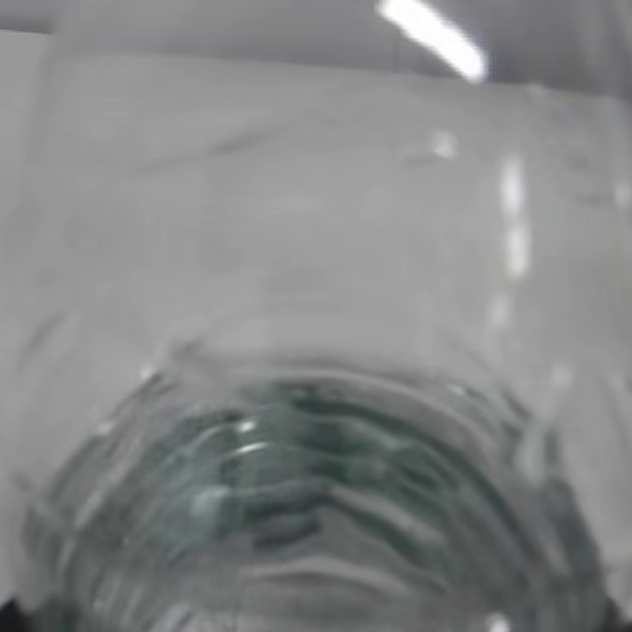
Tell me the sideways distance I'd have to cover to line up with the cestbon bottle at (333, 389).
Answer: 0.011 metres right, more or less.
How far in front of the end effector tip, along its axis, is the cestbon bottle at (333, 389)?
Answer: I'd say 0.112 metres.
